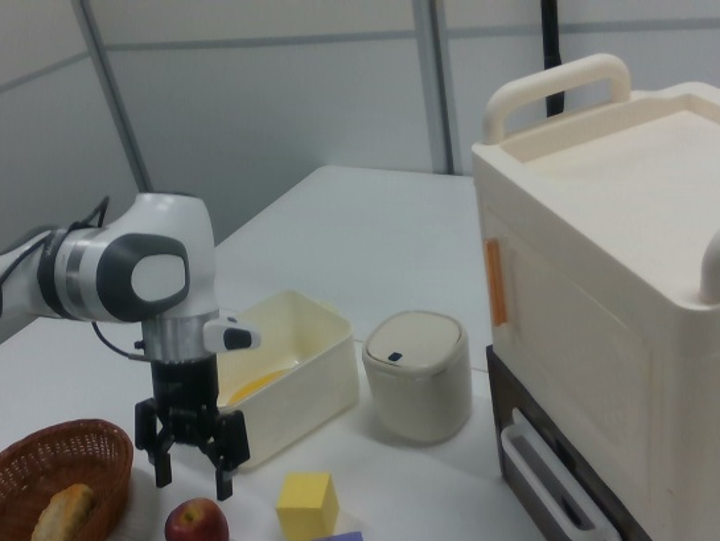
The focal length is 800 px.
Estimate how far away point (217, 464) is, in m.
0.900
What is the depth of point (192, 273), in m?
0.855
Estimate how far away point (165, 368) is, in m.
0.886
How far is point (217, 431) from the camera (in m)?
0.923
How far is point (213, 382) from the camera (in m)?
0.904
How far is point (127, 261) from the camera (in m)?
0.774
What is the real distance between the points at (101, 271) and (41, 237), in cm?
11.6
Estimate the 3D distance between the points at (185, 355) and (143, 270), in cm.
12.5
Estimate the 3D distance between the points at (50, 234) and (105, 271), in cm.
11.1
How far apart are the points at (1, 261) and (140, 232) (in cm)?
14.3
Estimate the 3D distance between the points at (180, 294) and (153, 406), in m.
0.180
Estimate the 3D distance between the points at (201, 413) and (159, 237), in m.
0.209
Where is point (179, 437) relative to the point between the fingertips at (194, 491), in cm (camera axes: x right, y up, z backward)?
-1.6, 6.7, 2.0
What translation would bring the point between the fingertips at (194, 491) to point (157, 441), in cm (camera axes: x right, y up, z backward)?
-4.2, 6.0, 0.8
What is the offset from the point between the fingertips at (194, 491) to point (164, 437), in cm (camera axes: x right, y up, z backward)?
-3.3, 6.6, 1.5
